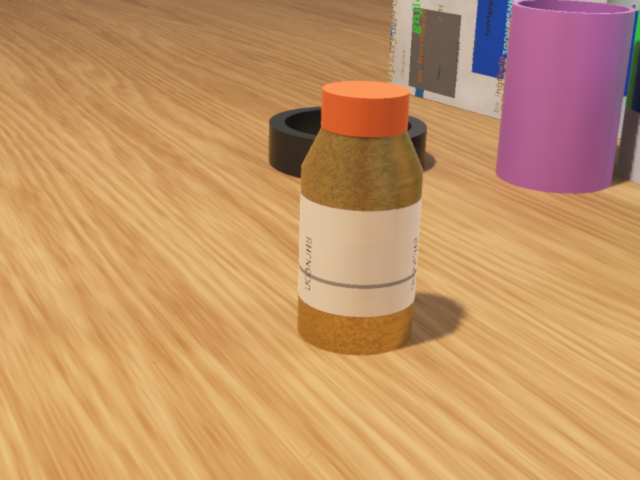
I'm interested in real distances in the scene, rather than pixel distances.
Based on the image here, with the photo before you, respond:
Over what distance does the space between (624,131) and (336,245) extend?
0.305 meters

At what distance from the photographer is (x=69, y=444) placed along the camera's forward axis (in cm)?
27.9

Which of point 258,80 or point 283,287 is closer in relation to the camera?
point 283,287

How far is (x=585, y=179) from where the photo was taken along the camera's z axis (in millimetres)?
530

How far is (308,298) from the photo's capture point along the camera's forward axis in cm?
34.0

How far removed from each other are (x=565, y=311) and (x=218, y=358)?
14.2 cm

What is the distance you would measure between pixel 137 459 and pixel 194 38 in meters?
0.809

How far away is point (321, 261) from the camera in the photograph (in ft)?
1.084

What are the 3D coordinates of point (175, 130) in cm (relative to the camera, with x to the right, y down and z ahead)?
(-9.7, -7.3, 63.9)

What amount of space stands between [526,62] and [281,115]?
0.498 feet

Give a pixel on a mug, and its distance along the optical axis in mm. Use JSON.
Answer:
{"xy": [563, 94], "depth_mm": 513}

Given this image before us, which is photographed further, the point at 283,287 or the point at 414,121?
the point at 414,121

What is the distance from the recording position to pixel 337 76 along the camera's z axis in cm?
84.4

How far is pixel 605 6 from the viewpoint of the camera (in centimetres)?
54.7

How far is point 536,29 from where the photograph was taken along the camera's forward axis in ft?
1.674

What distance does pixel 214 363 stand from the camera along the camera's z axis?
0.329 m

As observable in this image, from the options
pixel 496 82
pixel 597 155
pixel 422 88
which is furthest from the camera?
pixel 422 88

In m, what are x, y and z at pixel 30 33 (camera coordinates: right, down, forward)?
(-0.311, -0.222, 1.024)
